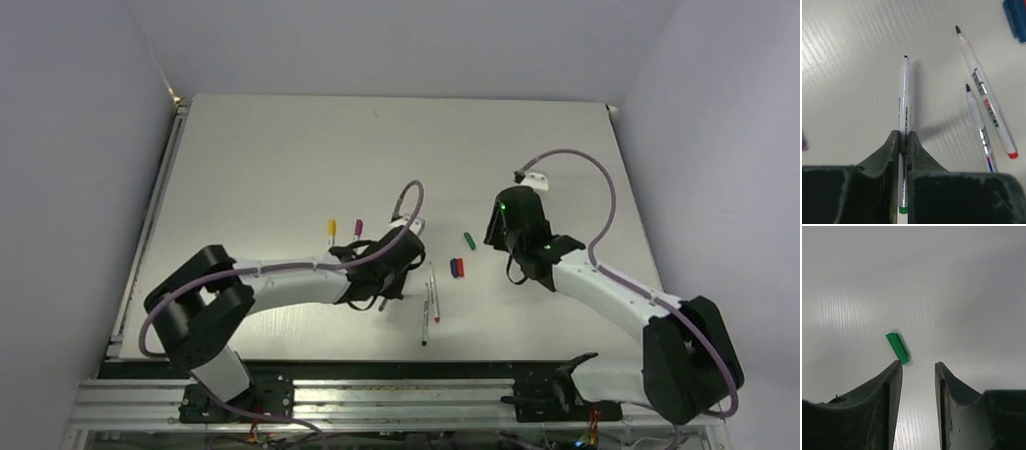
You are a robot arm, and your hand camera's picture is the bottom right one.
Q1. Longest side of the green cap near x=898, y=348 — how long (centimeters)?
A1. about 4.0 cm

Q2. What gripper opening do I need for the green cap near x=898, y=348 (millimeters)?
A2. about 15 mm

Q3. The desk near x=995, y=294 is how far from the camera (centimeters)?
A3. about 22.0 cm

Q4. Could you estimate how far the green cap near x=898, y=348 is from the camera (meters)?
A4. about 0.228 m

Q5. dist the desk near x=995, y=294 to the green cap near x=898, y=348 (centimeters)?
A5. about 12.9 cm

